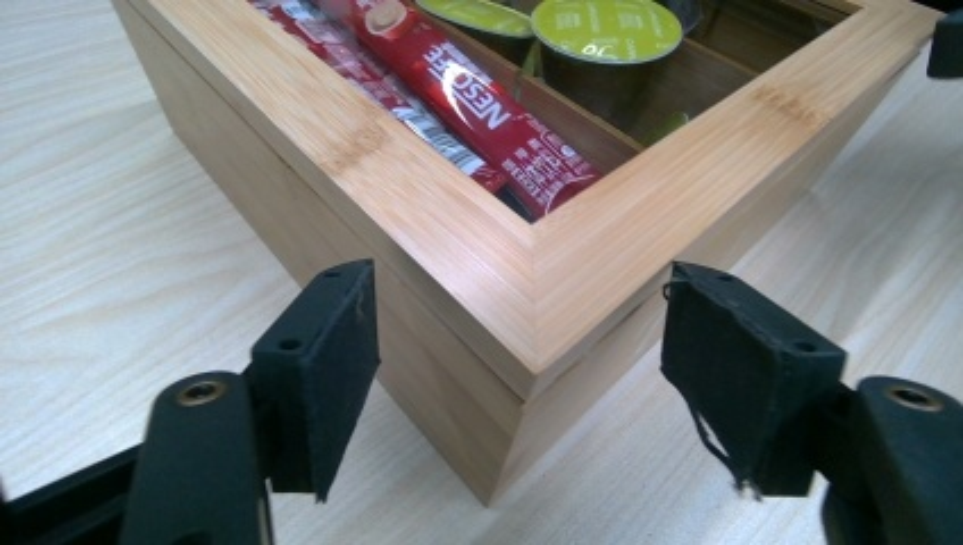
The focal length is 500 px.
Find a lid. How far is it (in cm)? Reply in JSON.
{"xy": [603, 30], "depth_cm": 16.9}
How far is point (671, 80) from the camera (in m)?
0.191
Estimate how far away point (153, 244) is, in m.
0.199
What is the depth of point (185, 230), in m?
0.204
